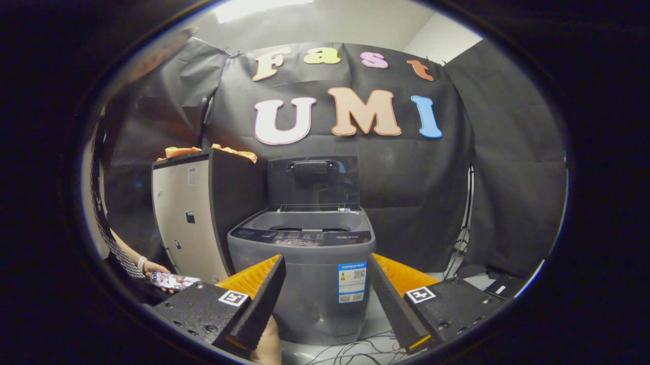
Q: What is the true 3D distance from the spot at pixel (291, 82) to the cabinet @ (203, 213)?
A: about 36.0 inches
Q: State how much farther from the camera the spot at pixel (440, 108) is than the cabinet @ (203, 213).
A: about 15.7 inches
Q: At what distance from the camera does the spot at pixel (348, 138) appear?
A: about 30.3 inches
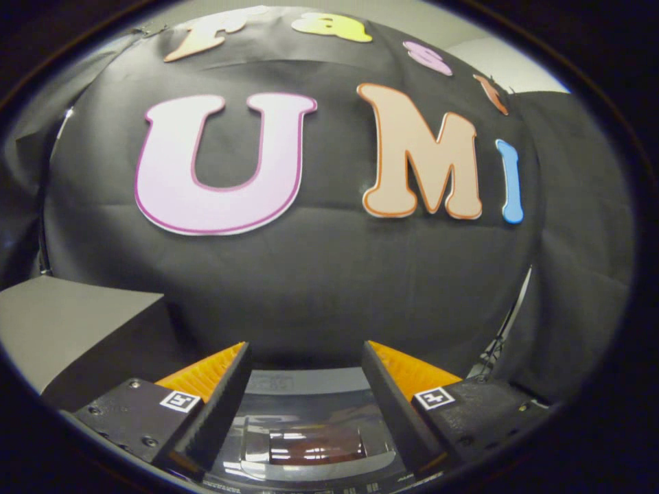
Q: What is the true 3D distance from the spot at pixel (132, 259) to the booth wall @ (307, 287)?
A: about 11.1 inches
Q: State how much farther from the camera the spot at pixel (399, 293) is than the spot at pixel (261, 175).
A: about 3.3 inches
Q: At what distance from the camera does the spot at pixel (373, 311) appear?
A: about 14.6 inches
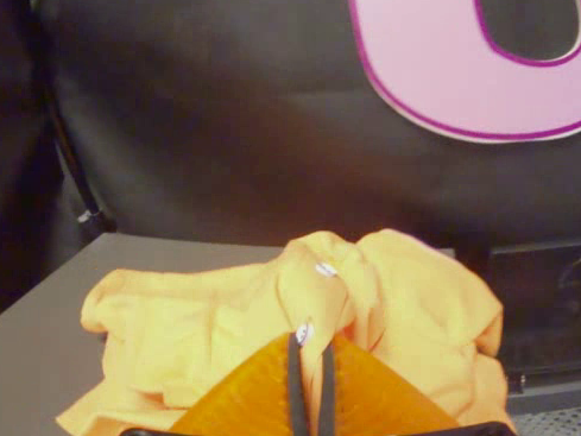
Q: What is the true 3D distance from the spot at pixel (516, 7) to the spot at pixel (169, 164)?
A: about 18.1 inches
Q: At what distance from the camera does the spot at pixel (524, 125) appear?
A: about 13.4 inches
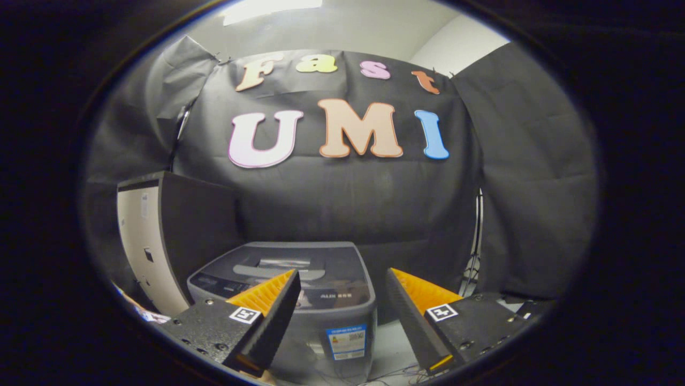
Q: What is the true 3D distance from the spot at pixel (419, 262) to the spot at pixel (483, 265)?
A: about 19.7 inches
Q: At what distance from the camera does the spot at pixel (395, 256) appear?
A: about 23.3 inches
